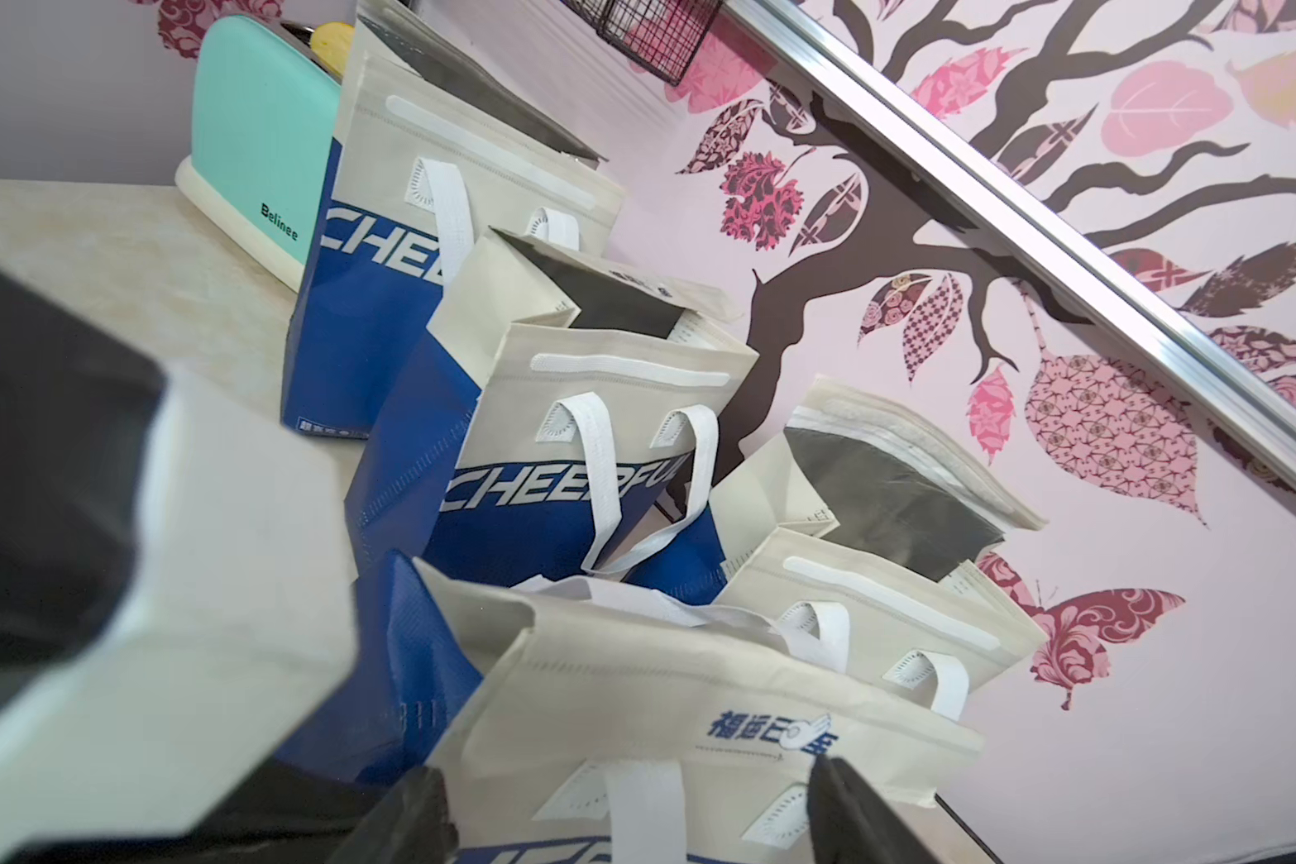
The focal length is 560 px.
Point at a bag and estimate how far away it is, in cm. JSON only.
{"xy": [571, 377], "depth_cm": 30.3}
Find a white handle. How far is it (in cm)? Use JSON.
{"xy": [698, 415], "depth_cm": 35.2}
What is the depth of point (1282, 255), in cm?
38.4
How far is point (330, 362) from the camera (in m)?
0.398
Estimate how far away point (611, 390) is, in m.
0.319
